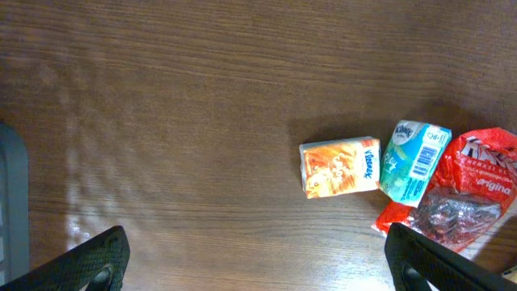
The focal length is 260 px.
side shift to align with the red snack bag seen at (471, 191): right: 20.9 cm
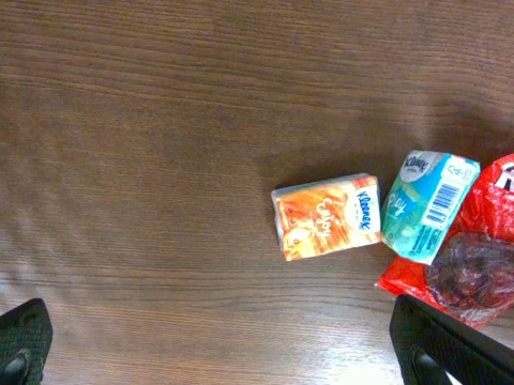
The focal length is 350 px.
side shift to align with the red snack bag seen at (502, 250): right: 20.5 cm
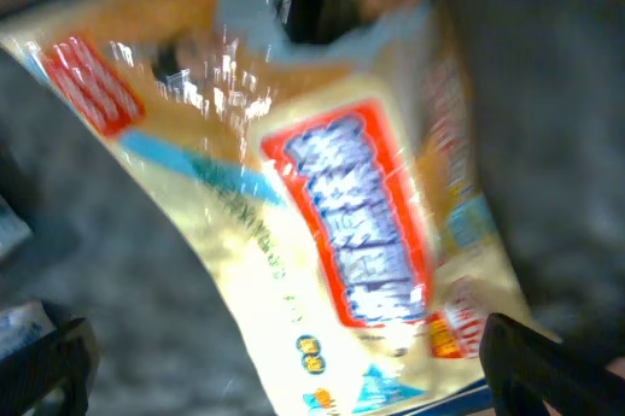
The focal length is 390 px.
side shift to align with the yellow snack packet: left: 1.2 cm
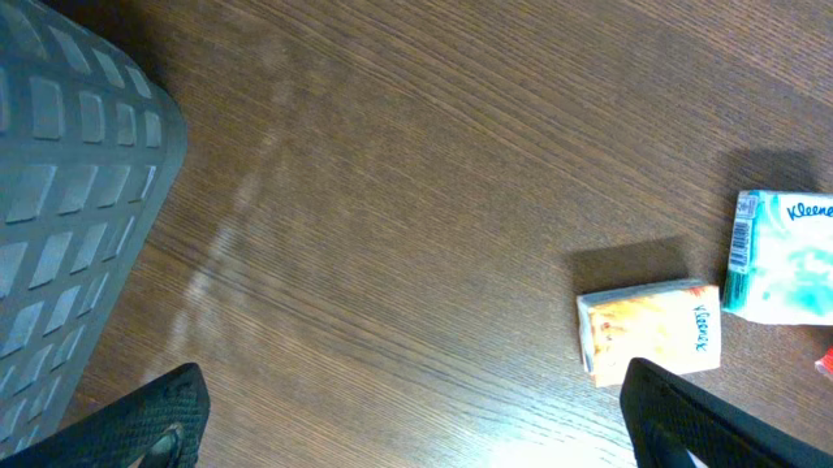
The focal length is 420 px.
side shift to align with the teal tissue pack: right: 20.6 cm
